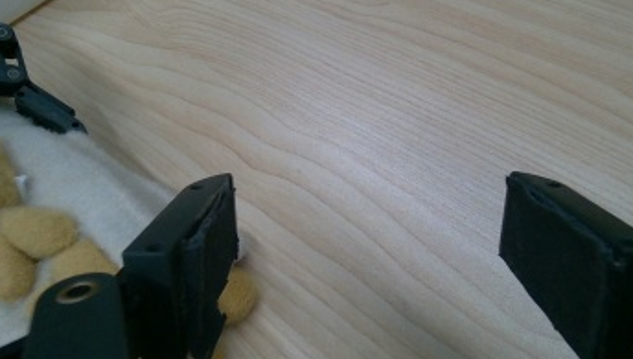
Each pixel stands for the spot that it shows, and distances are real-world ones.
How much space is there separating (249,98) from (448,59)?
108 mm

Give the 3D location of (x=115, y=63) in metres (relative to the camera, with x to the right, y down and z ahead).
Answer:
(-0.131, -0.076, 0.263)

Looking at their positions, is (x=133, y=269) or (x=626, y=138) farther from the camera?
(x=626, y=138)

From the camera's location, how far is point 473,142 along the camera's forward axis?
0.178m

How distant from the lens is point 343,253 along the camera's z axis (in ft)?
0.543

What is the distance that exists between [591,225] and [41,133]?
0.223 m

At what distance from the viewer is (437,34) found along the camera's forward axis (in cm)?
21.4

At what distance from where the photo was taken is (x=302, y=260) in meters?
0.167

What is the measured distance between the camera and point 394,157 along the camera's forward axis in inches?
7.19

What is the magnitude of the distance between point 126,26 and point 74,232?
0.602 ft

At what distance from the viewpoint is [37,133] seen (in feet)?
0.640

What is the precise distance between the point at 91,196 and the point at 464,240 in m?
0.154

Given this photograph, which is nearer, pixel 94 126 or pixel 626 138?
pixel 626 138

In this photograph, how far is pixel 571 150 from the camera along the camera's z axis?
16.6cm

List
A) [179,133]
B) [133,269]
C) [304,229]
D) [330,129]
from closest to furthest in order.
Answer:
[133,269] → [304,229] → [330,129] → [179,133]

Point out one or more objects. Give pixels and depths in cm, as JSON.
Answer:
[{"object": "plush toy", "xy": [0, 225], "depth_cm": 15.7}]

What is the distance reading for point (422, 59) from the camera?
0.680ft

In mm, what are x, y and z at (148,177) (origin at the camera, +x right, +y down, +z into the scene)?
(-86, -1, 207)
